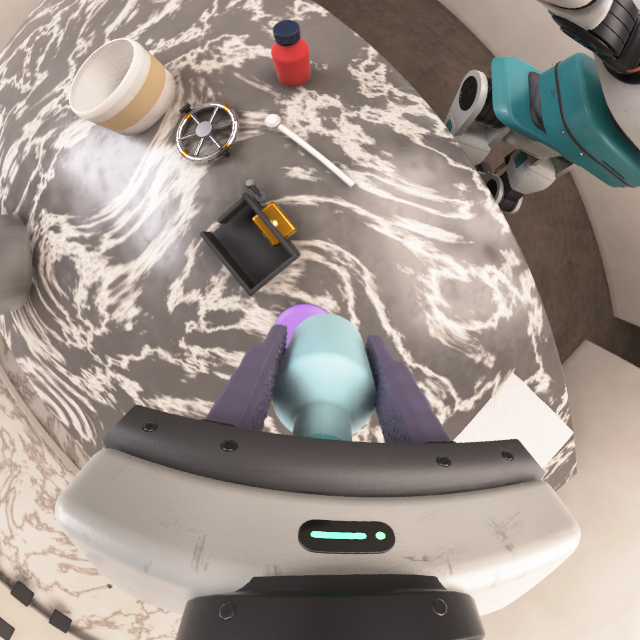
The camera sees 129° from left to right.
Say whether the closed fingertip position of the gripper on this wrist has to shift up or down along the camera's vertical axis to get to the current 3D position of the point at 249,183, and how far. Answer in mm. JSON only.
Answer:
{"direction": "up", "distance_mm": 215}

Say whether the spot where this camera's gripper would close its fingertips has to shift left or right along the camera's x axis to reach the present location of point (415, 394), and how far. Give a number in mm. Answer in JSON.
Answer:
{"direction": "right", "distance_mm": 40}

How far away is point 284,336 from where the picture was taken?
18.7cm

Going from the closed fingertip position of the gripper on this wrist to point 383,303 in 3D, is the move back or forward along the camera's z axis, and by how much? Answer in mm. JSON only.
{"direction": "forward", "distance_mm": 245}

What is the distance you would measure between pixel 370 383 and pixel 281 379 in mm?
48

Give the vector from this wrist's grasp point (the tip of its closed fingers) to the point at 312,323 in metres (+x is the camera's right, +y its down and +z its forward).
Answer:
(-0.010, -0.016, -0.007)

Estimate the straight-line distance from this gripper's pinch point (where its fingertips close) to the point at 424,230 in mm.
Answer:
312

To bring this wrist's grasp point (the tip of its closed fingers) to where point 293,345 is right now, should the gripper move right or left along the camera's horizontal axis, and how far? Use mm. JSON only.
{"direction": "left", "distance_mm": 21}

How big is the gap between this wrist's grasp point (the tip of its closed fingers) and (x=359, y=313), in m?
0.259

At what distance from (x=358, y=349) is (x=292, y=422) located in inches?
2.39

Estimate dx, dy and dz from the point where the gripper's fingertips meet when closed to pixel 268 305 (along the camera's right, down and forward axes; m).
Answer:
(-0.087, -0.042, 0.247)

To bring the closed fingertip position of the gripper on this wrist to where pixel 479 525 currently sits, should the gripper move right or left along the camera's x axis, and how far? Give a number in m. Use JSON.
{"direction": "right", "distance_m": 0.031}

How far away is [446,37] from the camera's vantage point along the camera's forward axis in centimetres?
91.4

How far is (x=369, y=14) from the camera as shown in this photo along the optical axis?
89.1cm

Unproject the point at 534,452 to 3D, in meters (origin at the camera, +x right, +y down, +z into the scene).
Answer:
(0.585, 0.361, 0.563)

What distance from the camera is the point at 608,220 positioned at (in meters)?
1.016

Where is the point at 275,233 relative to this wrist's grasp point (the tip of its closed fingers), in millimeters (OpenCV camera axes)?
(-64, -135, 162)

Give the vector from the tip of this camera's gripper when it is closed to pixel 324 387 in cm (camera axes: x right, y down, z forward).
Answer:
(-0.2, 1.4, -7.2)

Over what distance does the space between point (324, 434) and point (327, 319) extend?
10.7 centimetres

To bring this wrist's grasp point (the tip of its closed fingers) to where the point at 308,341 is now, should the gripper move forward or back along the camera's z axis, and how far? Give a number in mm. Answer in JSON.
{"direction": "back", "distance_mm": 40}
